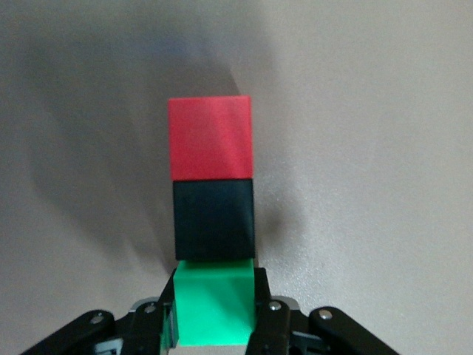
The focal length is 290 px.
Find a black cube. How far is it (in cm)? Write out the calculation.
Location: (214, 219)
Endpoints: (213, 181), (215, 261)
Size in the image = sqrt((215 - 213)**2 + (261 - 181)**2) = 80 px
Real size ~ 3.6 cm
Distance = focal length * real size / size in the image = 290 * 3.6 / 80 = 13.1 cm
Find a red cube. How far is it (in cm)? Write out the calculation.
Location: (210, 138)
Endpoints: (209, 97), (212, 180)
Size in the image = sqrt((212 - 209)**2 + (180 - 97)**2) = 83 px
Real size ~ 3.4 cm
Distance = focal length * real size / size in the image = 290 * 3.4 / 83 = 11.9 cm
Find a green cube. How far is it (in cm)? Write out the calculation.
Location: (214, 308)
Endpoints: (175, 303), (254, 302)
Size in the image = sqrt((254 - 175)**2 + (303 - 302)**2) = 79 px
Real size ~ 3.3 cm
Distance = focal length * real size / size in the image = 290 * 3.3 / 79 = 12.1 cm
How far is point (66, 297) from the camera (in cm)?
16.6
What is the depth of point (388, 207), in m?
0.162
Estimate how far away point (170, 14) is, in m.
0.149
